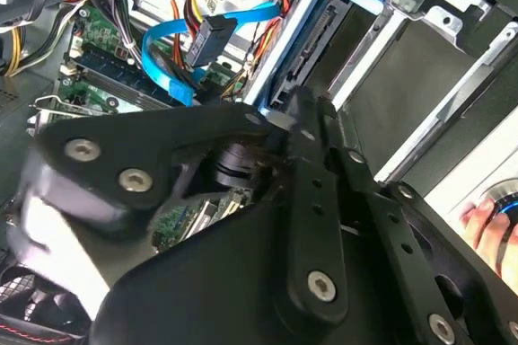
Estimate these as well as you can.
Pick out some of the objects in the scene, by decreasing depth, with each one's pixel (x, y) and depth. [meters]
- black cable bundle: [51, 40], 0.308 m
- multicolored wire bundle: [13, 64], 0.304 m
- blue flat cable: [175, 88], 0.154 m
- black power connector: [215, 32], 0.137 m

